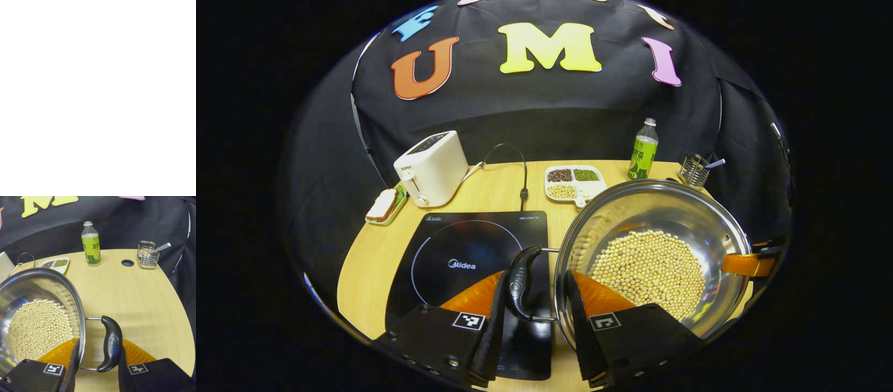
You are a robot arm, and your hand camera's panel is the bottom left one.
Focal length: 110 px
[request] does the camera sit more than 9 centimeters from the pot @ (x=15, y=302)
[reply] yes
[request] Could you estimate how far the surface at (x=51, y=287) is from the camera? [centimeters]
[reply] 18.9 centimeters
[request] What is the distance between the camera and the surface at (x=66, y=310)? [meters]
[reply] 0.192 meters
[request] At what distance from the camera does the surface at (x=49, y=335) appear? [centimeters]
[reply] 16.8 centimeters
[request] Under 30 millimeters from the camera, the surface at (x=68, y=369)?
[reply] no
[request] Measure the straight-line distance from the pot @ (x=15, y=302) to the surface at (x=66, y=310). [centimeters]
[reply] 14.5 centimeters
